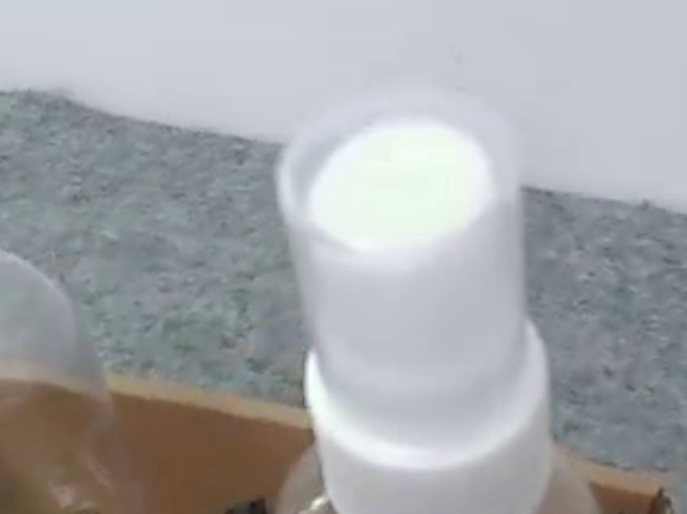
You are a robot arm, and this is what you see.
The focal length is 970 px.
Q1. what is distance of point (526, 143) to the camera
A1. 34.5 centimeters

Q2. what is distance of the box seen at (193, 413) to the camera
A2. 20.1 centimeters

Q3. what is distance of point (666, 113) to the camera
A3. 31.9 centimeters

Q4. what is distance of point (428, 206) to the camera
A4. 7.6 centimeters

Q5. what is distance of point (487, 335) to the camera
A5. 8.3 centimeters

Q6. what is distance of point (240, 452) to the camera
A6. 20.4 centimeters

